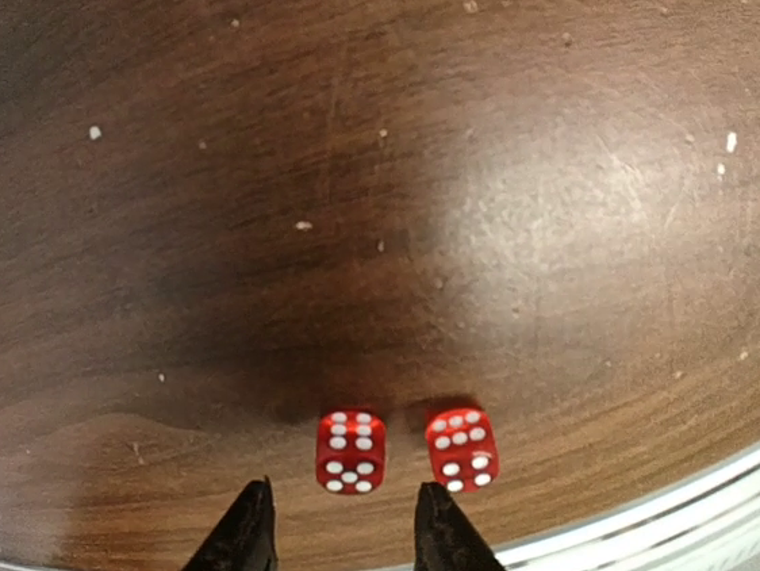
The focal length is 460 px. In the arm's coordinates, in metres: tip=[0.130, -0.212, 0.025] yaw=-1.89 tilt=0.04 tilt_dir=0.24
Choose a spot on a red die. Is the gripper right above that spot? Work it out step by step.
Red die: pixel (349, 449)
Where the gripper would land: (344, 483)
Gap right in the image ≈ 0.001 m
Gap up in the image ≈ 0.008 m
Image right, in the arm's axes = (cos(yaw), sin(yaw)) = (cos(-1.89), sin(-1.89)) = (-0.314, -0.949)
Image up, in the arm's axes = (-sin(yaw), cos(yaw)) = (0.949, -0.314)
Move = gap right × image right + gap up × image up = 0.001 × (-0.314, -0.949) + 0.008 × (0.949, -0.314) = (0.007, -0.003) m
Goal = tip + move = (0.130, -0.212) + (0.007, -0.003) = (0.137, -0.215) m
Length of the move = √(0.007² + (-0.003)²) = 0.008 m
Lined up (within 0.02 m)? 0.008 < 0.02, so yes
